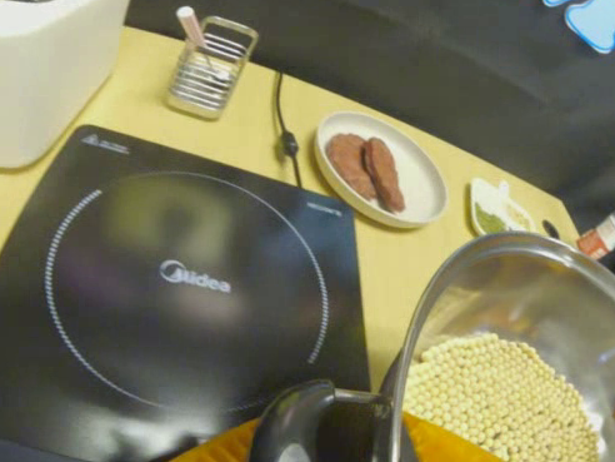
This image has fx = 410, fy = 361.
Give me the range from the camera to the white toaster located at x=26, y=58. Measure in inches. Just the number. 8.9
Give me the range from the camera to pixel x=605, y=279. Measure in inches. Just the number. 9.1
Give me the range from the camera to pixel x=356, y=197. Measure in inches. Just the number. 18.4
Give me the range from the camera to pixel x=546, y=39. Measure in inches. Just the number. 22.0
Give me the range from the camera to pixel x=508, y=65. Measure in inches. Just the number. 24.2
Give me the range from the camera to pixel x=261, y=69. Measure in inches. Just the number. 24.5
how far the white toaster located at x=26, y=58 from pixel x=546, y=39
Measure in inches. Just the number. 30.5
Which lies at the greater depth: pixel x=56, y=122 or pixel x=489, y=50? pixel x=489, y=50
